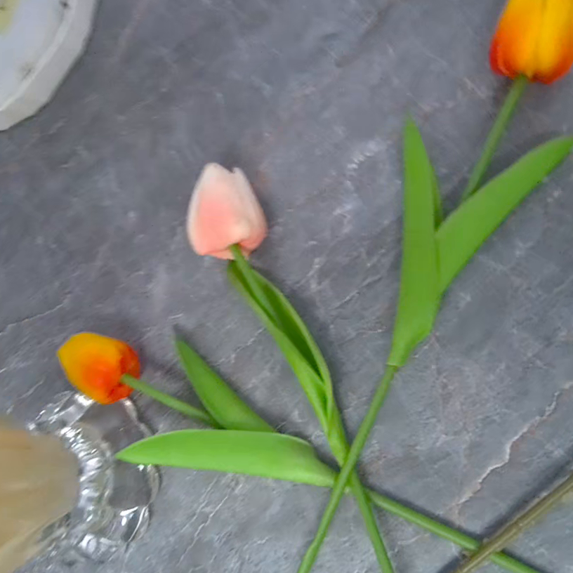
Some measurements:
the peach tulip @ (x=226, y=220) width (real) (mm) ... 38
